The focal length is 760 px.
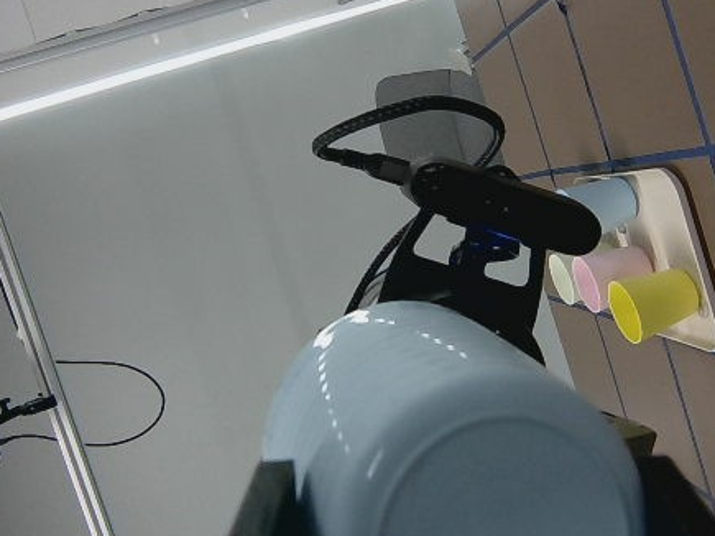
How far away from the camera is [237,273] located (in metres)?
2.62

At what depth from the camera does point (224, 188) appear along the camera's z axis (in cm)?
258.6

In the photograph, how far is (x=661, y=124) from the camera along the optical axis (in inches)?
32.33

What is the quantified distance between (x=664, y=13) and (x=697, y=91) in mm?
86

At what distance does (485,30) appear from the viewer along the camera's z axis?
129.1cm

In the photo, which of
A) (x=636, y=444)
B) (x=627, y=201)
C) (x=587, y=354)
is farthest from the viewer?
(x=587, y=354)

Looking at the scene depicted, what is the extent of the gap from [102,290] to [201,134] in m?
0.61

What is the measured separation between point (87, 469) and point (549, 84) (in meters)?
1.05

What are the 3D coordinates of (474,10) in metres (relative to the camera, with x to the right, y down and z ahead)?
(0.206, -0.455, 1.316)

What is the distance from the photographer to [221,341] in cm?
265.1

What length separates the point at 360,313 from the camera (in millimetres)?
201

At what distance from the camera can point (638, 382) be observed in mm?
1150

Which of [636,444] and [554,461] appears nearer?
[554,461]

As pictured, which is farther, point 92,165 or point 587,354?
point 92,165

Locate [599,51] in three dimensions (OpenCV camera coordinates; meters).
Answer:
(0.296, -0.265, 0.908)

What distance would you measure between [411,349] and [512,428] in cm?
3.4

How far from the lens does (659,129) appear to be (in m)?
0.83

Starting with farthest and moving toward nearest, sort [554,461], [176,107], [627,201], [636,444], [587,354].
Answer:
[176,107]
[587,354]
[627,201]
[636,444]
[554,461]

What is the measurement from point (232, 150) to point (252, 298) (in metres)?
0.50

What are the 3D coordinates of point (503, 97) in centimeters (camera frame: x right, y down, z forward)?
(25.8, -30.0, 132.2)

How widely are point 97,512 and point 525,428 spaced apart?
147.5cm

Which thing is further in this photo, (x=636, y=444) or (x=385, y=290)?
(x=385, y=290)

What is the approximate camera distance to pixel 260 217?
260.6 cm
